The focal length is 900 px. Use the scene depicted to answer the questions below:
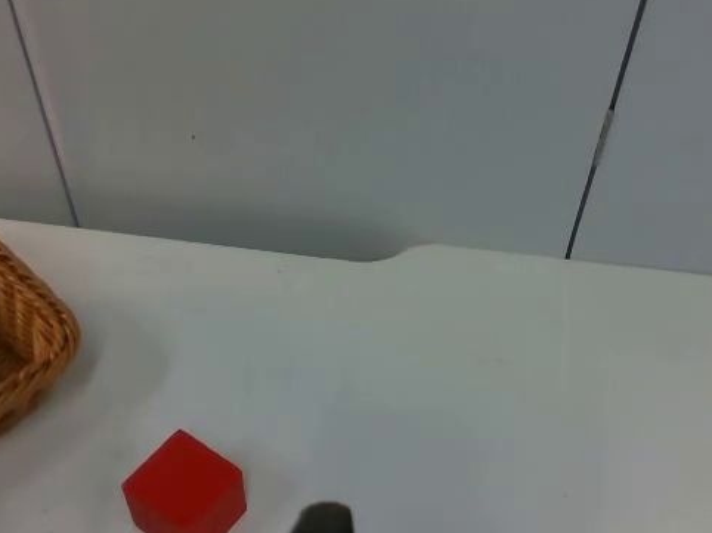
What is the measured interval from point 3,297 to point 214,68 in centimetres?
20.7

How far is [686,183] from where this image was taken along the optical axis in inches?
25.05

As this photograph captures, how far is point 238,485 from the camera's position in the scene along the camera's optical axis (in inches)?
20.51

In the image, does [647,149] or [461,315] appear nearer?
[647,149]

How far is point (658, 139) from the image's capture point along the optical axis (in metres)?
0.610

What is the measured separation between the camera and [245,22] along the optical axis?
593 mm

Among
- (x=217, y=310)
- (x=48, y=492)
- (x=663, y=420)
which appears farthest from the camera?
(x=217, y=310)

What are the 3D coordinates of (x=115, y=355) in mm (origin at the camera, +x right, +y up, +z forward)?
(-168, -63, 639)

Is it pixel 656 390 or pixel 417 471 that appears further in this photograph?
pixel 656 390

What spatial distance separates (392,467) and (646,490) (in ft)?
0.538

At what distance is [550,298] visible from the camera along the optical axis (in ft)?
2.249

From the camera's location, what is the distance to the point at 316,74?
24.23 inches

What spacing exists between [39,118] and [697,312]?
51.2 cm

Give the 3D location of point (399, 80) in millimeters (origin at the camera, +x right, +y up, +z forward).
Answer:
(29, 123, 608)

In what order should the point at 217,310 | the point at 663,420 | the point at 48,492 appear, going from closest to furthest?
1. the point at 48,492
2. the point at 663,420
3. the point at 217,310

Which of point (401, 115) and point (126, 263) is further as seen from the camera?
point (126, 263)

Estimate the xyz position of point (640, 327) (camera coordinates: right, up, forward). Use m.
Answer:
(0.213, -0.045, 0.667)

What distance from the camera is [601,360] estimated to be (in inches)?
25.27

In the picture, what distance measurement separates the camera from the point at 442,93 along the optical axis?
611 mm

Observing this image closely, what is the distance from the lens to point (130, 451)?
58.3 cm

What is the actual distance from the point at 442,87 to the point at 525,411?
8.89 inches

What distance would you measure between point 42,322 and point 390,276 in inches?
10.07

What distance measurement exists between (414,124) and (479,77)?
0.199 feet
